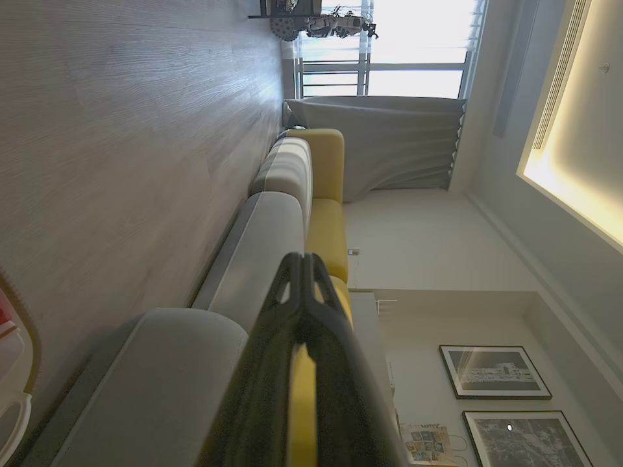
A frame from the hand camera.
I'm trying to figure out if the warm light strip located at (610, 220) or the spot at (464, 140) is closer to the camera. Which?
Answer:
warm light strip located at (610, 220)
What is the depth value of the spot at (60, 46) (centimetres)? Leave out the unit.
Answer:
55.7
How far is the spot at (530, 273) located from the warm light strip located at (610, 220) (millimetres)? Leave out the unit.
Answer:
719
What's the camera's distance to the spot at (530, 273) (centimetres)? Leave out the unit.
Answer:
277.3
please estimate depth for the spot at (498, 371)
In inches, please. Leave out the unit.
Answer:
88.9
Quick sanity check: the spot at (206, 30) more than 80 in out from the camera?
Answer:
No
